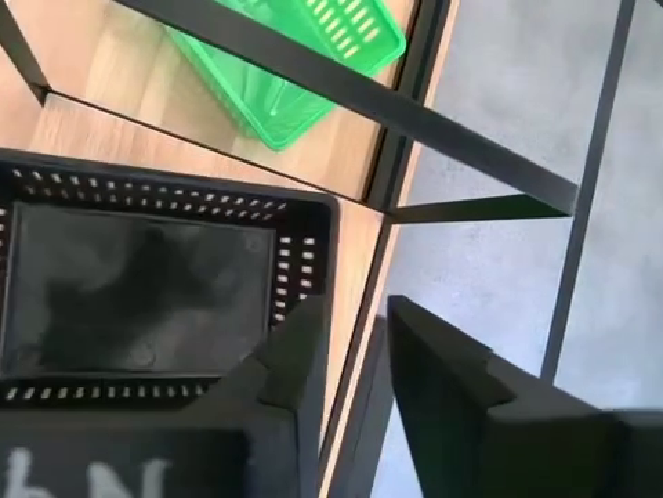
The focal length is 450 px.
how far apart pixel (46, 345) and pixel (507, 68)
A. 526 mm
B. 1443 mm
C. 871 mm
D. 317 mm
B
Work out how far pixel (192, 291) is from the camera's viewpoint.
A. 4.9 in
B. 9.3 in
B
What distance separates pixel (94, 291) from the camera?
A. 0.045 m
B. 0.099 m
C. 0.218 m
C
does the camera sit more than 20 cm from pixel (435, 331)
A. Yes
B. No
B
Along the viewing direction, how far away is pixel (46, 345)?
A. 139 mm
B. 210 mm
B
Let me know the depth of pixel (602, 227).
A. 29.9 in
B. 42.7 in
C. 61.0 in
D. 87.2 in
C
